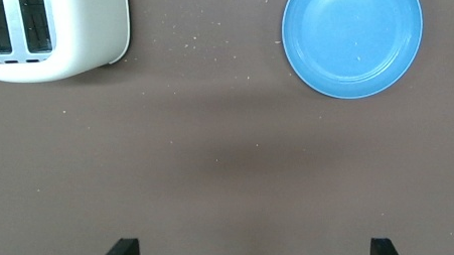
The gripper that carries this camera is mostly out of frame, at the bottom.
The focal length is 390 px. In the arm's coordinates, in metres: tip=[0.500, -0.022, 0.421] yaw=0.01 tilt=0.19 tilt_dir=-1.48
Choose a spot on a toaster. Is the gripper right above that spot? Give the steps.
Toaster: pixel (43, 16)
Where the gripper would land: (269, 61)
Offset right in the image ≈ -0.247 m
Offset up in the image ≈ 0.080 m
Image right, in the arm's axes = (cos(yaw), sin(yaw)) = (cos(0.01), sin(0.01)) = (1.000, 0.010)
Image up, in the arm's axes = (-sin(yaw), cos(yaw)) = (-0.010, 1.000)
Move = offset right × image right + offset up × image up = -0.247 × (1.000, 0.010) + 0.080 × (-0.010, 1.000) = (-0.248, 0.078) m
Target = tip + move = (0.500, -0.022) + (-0.248, 0.078) = (0.252, 0.056) m
Length of the move = √((-0.248)² + 0.078²) = 0.260 m
Lined up (within 0.02 m)? 0.260 ≥ 0.02, so no
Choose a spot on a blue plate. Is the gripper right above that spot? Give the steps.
Blue plate: pixel (352, 21)
Where the gripper would land: (269, 61)
Offset right in the image ≈ 0.123 m
Offset up in the image ≈ 0.056 m
Image right, in the arm's axes = (cos(yaw), sin(yaw)) = (cos(0.01), sin(0.01)) = (1.000, 0.010)
Image up, in the arm's axes = (-sin(yaw), cos(yaw)) = (-0.010, 1.000)
Move = offset right × image right + offset up × image up = 0.123 × (1.000, 0.010) + 0.056 × (-0.010, 1.000) = (0.122, 0.057) m
Target = tip + move = (0.500, -0.022) + (0.122, 0.057) = (0.622, 0.035) m
Length of the move = √(0.122² + 0.057²) = 0.135 m
Lined up (within 0.02 m)? 0.135 ≥ 0.02, so no
